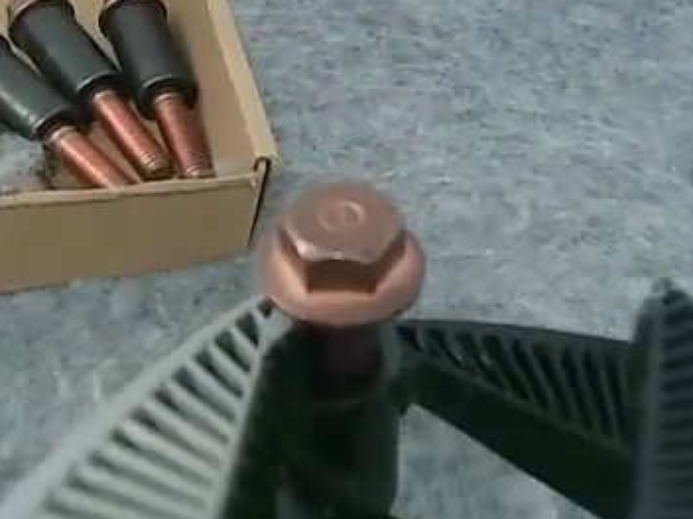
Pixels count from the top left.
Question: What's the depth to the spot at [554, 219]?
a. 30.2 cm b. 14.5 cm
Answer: a. 30.2 cm

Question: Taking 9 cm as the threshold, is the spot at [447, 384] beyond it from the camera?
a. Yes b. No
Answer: a. Yes

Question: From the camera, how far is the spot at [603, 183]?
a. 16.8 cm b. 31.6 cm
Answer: b. 31.6 cm

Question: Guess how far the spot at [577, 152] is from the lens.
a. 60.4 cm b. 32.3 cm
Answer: b. 32.3 cm

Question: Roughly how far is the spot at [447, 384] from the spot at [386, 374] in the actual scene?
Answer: 1.2 cm

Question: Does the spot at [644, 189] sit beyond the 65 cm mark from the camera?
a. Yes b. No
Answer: b. No

